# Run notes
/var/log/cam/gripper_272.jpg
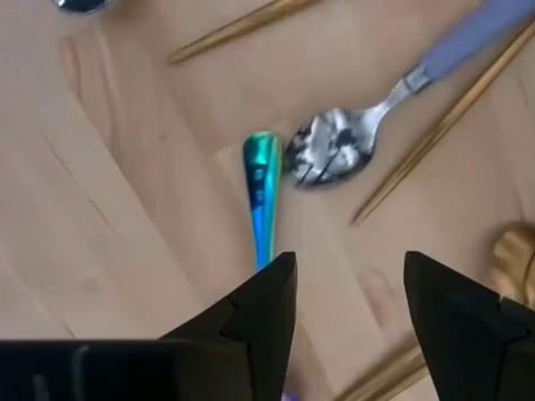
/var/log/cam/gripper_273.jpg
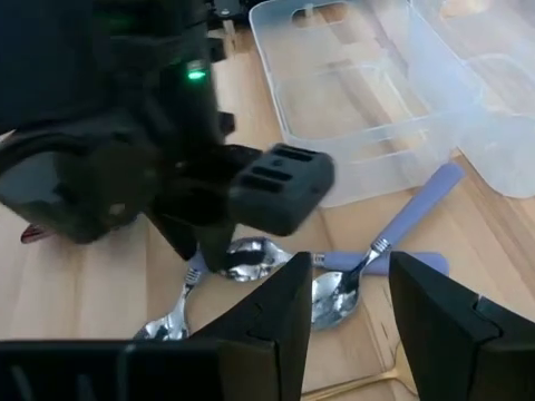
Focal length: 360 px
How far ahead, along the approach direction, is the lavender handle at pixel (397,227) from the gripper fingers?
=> 0.149 m
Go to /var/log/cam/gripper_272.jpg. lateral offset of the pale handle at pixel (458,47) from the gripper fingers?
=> 0.048 m to the right
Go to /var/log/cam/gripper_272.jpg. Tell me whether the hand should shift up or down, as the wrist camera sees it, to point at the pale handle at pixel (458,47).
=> up
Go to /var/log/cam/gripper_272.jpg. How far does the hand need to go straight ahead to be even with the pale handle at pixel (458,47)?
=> 0.071 m
